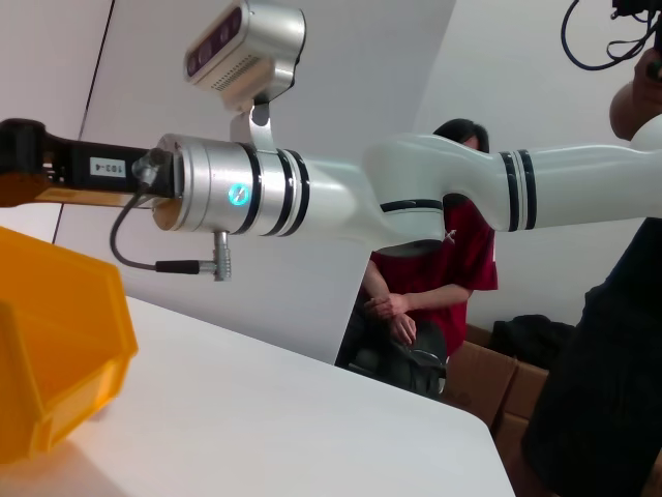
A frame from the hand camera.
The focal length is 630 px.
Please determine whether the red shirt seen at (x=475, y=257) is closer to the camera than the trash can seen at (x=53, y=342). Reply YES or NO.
NO

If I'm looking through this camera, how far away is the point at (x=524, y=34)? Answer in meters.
Estimated at 2.682 m.

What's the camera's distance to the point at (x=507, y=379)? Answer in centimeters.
Close to 264.6 cm.

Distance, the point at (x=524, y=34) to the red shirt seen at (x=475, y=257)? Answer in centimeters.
Best guess: 114.6 cm.

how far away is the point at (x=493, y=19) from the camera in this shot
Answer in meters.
The camera is 2.679 m from the point at (x=493, y=19).

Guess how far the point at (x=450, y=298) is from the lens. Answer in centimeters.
Approximately 209.2 cm.

